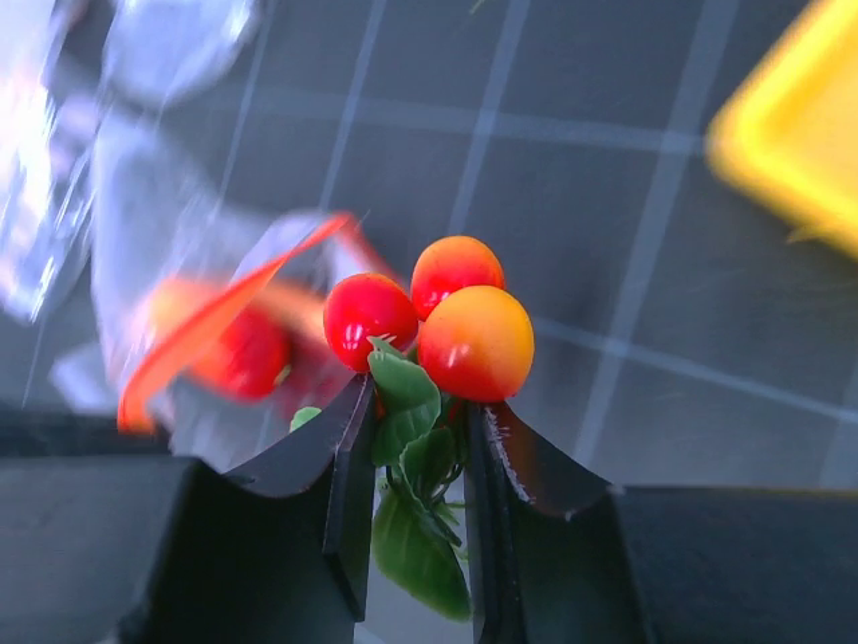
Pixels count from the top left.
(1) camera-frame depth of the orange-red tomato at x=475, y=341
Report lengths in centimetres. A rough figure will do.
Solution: 11
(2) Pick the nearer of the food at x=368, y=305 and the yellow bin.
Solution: food
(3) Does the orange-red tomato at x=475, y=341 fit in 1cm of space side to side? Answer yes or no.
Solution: No.
